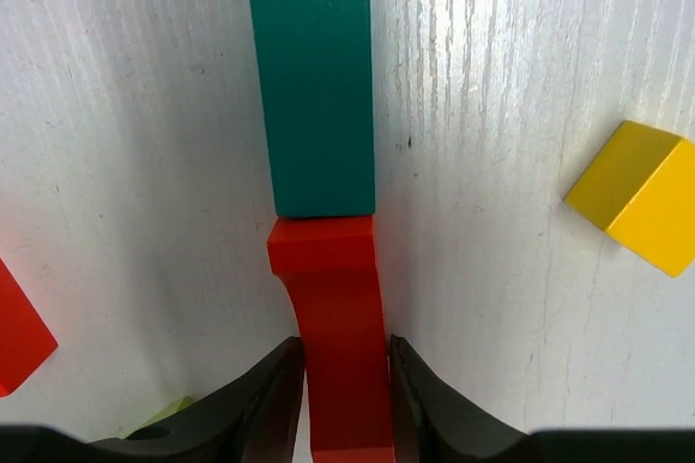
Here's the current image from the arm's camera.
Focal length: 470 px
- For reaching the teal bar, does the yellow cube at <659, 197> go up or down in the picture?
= up
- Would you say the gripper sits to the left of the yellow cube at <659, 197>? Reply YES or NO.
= YES
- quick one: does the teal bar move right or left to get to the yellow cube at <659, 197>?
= right
